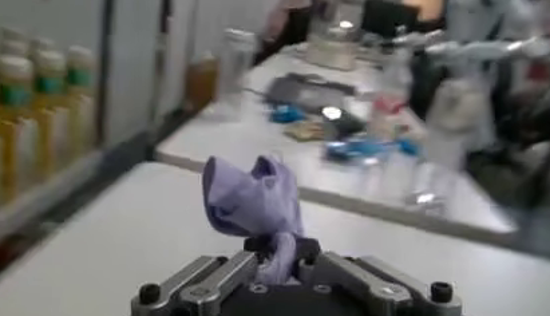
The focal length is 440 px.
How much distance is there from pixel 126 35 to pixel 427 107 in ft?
6.238

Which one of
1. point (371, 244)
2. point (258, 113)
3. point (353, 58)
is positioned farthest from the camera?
point (353, 58)

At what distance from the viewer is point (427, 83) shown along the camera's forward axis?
2.965 metres

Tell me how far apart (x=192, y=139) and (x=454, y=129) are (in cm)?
44.9

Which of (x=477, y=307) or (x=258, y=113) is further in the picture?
(x=258, y=113)

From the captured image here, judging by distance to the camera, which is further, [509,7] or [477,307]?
[509,7]

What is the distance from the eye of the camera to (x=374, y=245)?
0.577m

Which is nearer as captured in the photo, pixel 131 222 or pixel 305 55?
pixel 131 222

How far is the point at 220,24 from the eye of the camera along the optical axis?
370.6 centimetres

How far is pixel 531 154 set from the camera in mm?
4337

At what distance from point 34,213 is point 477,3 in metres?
2.089

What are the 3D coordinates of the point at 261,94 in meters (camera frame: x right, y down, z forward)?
(-0.040, -0.184, 1.266)

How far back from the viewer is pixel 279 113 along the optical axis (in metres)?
1.056

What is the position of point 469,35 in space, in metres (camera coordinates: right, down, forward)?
(0.930, -0.590, 2.133)

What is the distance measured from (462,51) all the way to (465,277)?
1637 mm

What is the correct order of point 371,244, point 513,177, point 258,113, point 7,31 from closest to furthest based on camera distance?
point 371,244 < point 7,31 < point 258,113 < point 513,177

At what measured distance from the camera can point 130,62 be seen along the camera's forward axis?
87.82 inches

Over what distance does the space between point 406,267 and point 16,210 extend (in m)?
0.507

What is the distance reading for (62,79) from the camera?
0.667m

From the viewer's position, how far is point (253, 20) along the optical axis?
4929mm

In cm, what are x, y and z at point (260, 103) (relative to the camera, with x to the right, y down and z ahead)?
(-4.2, -14.7, 119.2)

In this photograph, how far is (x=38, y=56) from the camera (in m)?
0.624

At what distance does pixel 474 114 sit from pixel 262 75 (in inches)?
40.71
